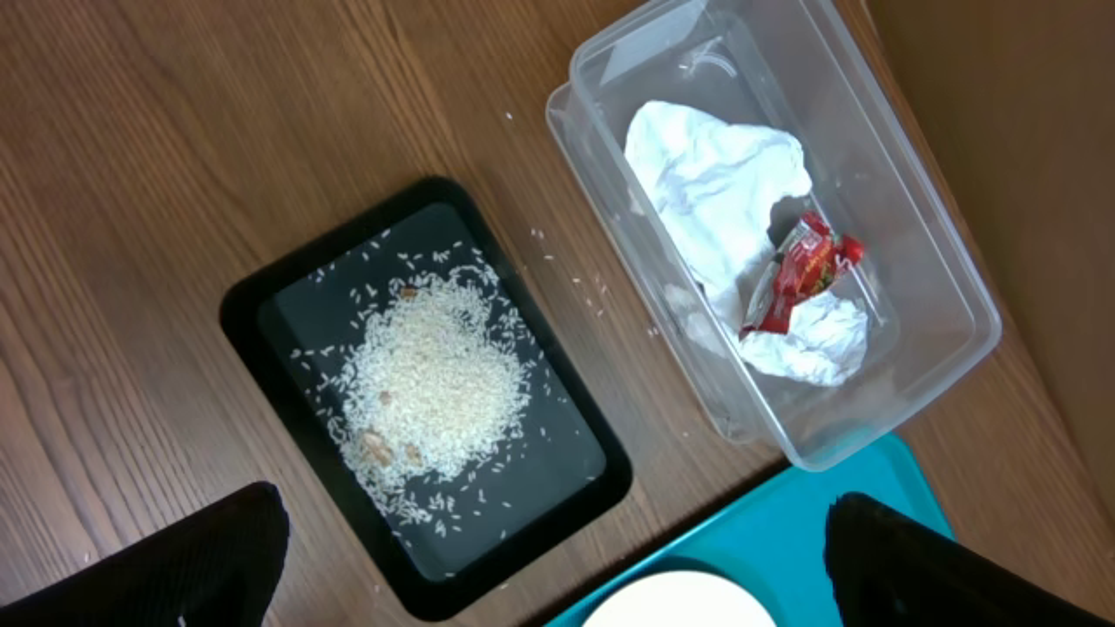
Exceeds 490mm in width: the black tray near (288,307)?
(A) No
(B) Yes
(A) No
